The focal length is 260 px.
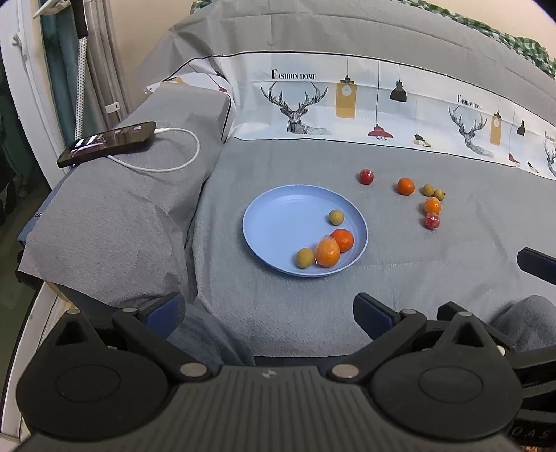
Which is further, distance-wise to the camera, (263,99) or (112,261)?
(263,99)

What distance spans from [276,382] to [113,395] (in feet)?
0.133

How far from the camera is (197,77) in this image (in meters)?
0.578

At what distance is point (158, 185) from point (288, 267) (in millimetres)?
210

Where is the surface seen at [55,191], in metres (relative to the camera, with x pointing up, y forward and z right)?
(0.052, 0.244, -0.279)

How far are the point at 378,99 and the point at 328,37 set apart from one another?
0.782 ft

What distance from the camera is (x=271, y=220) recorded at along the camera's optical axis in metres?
0.430

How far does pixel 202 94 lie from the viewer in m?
0.489

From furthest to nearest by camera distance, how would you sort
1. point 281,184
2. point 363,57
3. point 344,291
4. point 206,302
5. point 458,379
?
point 363,57, point 281,184, point 344,291, point 206,302, point 458,379

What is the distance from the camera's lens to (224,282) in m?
0.355

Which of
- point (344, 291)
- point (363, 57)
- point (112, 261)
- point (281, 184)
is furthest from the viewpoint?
point (363, 57)

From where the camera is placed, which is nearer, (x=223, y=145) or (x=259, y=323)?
(x=259, y=323)

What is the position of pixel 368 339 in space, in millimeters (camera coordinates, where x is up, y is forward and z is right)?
(-138, 297, 124)

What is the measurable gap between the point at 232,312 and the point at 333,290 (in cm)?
14.0

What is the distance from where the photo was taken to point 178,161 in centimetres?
35.3

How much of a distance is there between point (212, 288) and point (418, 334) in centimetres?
30.3

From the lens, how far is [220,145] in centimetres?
55.2

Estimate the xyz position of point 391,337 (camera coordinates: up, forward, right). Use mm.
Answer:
(-35, 74, 39)

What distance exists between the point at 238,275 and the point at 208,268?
0.046m

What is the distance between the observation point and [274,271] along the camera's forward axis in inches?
14.50

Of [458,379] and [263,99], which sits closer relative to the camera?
[458,379]

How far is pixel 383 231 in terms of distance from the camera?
0.427 m

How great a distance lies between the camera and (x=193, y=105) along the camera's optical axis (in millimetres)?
454
